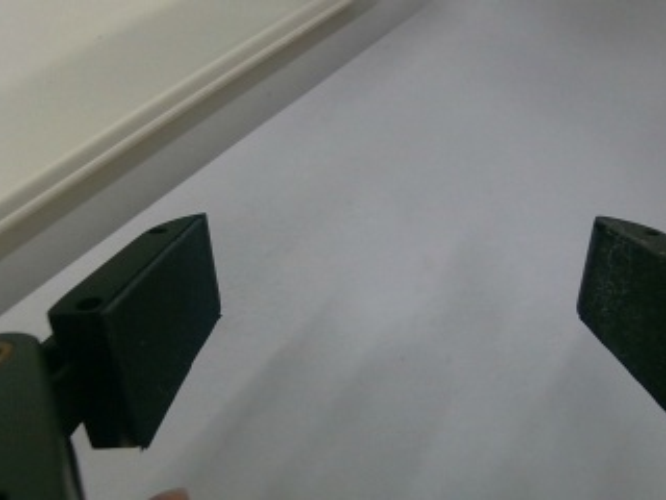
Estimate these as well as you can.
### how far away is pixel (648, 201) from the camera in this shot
6.1 inches

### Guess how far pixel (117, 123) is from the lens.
7.1 inches

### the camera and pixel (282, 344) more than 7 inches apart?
no

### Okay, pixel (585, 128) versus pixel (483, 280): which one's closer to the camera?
pixel (483, 280)

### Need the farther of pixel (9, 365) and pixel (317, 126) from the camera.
pixel (317, 126)

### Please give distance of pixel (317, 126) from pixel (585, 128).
4.3 inches

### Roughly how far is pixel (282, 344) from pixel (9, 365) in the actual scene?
2.9 inches

